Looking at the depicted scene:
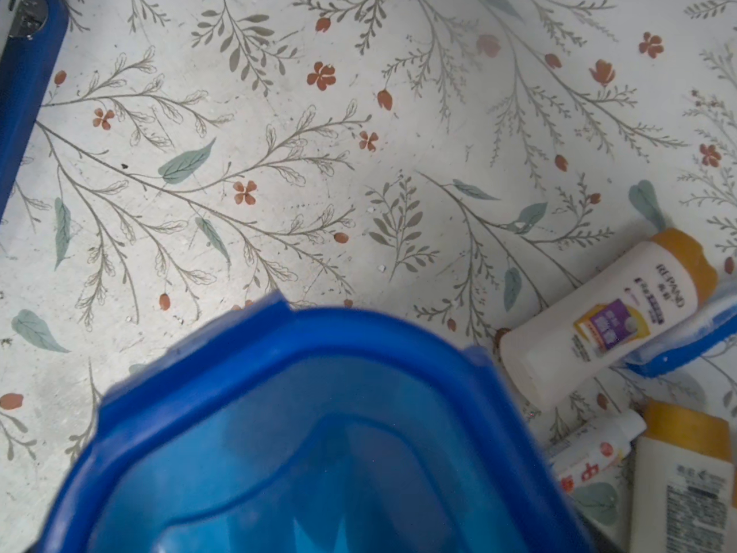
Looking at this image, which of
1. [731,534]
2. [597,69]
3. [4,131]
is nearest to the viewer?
[4,131]

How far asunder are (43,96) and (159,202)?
84 millimetres

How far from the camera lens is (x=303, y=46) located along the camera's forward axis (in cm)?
22.0

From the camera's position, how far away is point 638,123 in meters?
0.256

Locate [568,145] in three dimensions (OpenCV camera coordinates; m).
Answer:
(0.119, -0.074, 0.245)

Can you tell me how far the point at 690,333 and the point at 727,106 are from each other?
0.148m

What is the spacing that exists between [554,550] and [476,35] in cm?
25.3

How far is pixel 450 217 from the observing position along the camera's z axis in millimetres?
226

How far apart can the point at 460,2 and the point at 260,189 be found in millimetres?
167

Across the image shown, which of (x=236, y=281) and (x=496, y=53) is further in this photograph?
(x=496, y=53)

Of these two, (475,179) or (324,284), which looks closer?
(324,284)

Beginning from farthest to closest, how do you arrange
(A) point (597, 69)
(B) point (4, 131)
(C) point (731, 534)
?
(A) point (597, 69)
(C) point (731, 534)
(B) point (4, 131)

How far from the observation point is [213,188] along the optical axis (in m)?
0.202

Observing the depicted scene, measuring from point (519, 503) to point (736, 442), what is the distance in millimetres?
256

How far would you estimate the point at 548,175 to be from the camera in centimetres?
24.1

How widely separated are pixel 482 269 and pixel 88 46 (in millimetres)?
251

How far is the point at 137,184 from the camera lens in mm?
195

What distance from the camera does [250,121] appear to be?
8.25 inches

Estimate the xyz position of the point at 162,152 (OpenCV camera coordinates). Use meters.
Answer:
(-0.113, -0.064, 0.199)

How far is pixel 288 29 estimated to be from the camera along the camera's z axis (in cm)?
21.9

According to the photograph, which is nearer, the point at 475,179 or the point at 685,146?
the point at 475,179

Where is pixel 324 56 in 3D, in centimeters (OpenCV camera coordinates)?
(-2.7, -12.1, 22.2)

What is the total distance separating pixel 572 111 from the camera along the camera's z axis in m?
0.248
